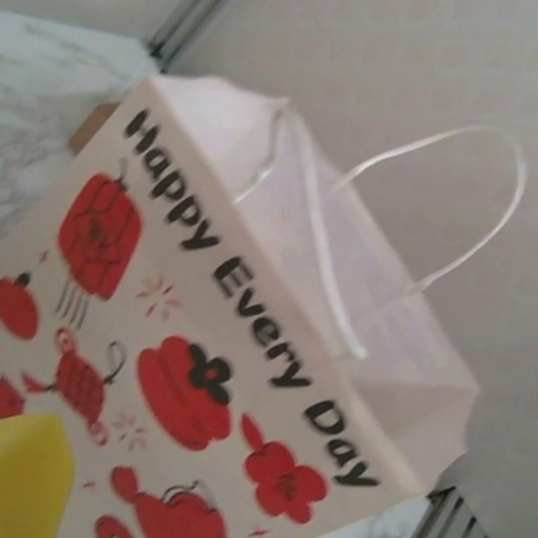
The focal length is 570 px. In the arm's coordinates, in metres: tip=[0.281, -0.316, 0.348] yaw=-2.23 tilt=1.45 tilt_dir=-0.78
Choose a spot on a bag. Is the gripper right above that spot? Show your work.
Bag: pixel (255, 393)
Where the gripper would land: left of the image
Offset right in the image ≈ 0.056 m
Offset up in the image ≈ 0.105 m
Image right, in the arm's axes = (cos(yaw), sin(yaw)) = (cos(-2.23), sin(-2.23)) = (-0.612, -0.790)
Image up, in the arm's axes = (-sin(yaw), cos(yaw)) = (0.790, -0.612)
Move = offset right × image right + offset up × image up = 0.056 × (-0.612, -0.790) + 0.105 × (0.790, -0.612) = (0.049, -0.108) m
New position = tip + move = (0.281, -0.316) + (0.049, -0.108) = (0.330, -0.424) m
Distance to move = √(0.049² + (-0.108)²) = 0.119 m
Lined up (within 0.02 m)? 0.119 ≥ 0.02, so no
